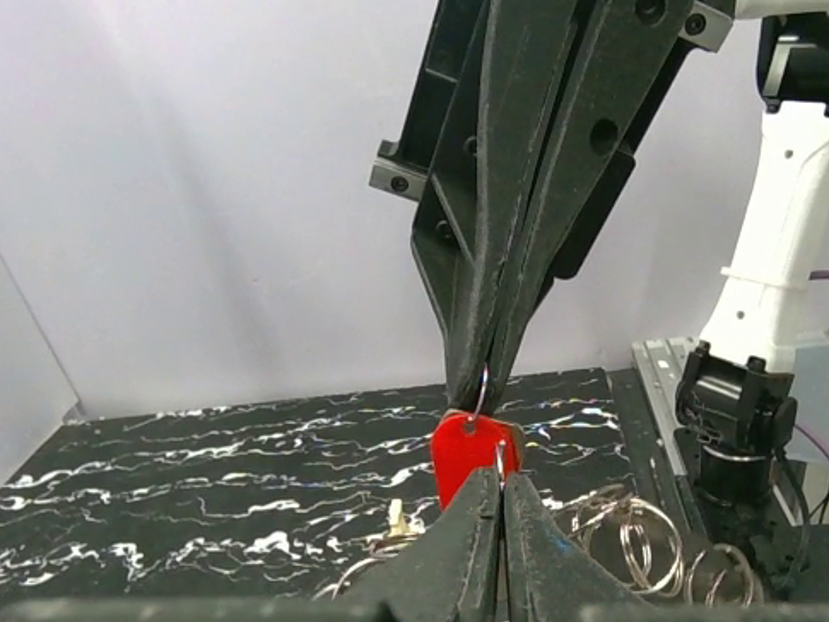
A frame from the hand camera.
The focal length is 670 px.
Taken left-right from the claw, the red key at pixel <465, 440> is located 0.9 centimeters left.
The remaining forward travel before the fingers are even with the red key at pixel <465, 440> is 2.2 centimeters.
